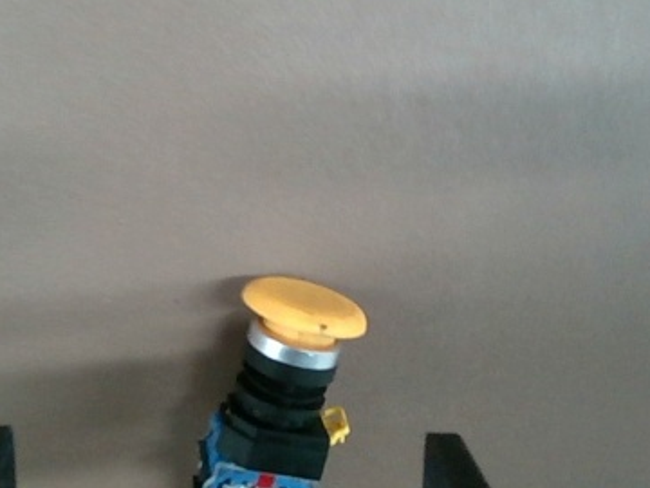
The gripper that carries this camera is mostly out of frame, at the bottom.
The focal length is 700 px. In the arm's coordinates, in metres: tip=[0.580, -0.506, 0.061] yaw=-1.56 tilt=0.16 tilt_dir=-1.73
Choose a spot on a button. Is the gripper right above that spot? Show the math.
Button: pixel (280, 412)
Where the gripper would land: (200, 374)
Offset right in the image ~ 0.022 m
Offset up in the image ~ -0.005 m
Image right, in the arm's axes = (cos(yaw), sin(yaw)) = (cos(-1.56), sin(-1.56)) = (0.011, -1.000)
Image up, in the arm's axes = (-sin(yaw), cos(yaw)) = (1.000, 0.011)
Move = offset right * image right + offset up * image up = 0.022 * (0.011, -1.000) + (-0.005) * (1.000, 0.011) = (-0.005, -0.022) m
Target = tip + move = (0.580, -0.506) + (-0.005, -0.022) = (0.575, -0.528) m
Length of the move = sqrt((-0.005)**2 + (-0.022)**2) = 0.023 m
Lined up (within 0.02 m)? 0.023 >= 0.02, so no
